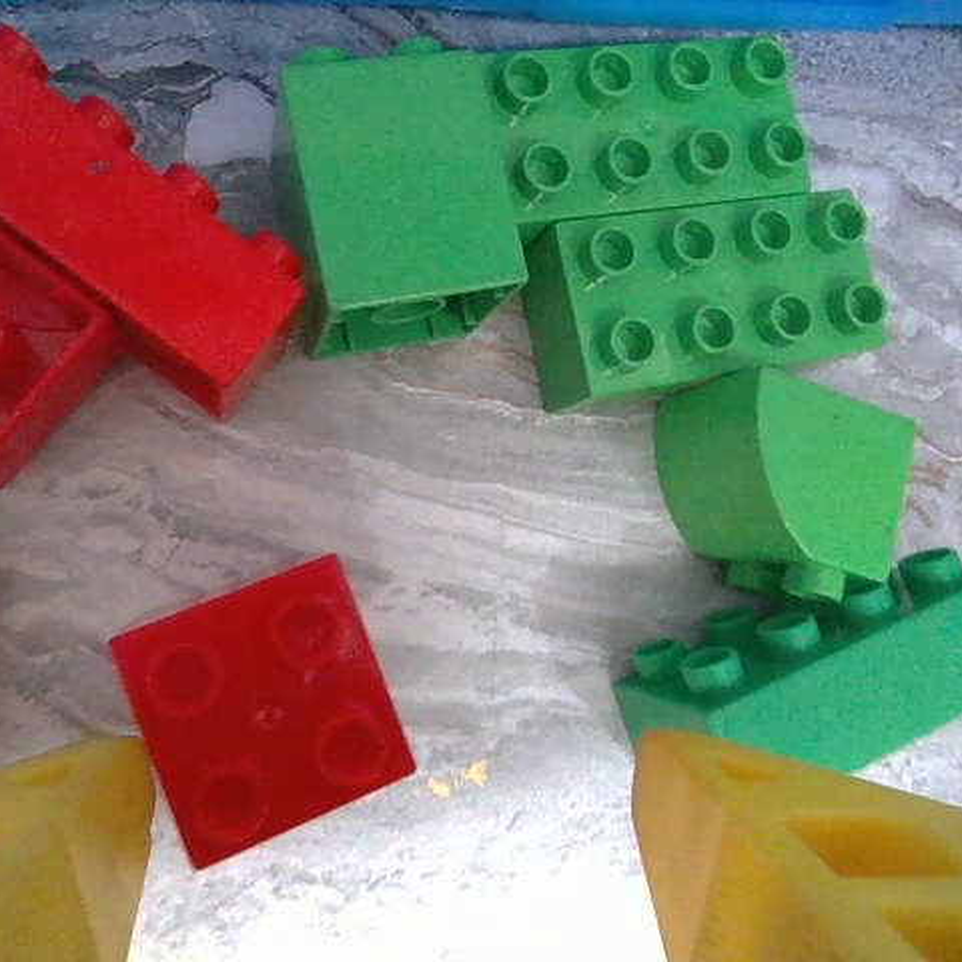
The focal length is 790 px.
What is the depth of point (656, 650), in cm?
14.5
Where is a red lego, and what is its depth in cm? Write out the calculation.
Location: (263, 710)
Edges: (222, 598), (307, 820)
Size in pixels = sqrt((307 - 222)^2 + (820 - 598)^2) = 238 px
Actual size ≈ 3.0 cm
Distance from the camera = focal length * actual size / size in pixels = 790 * 3.0 / 238 = 10.0 cm
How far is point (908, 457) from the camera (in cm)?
13.2
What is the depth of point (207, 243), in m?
0.11
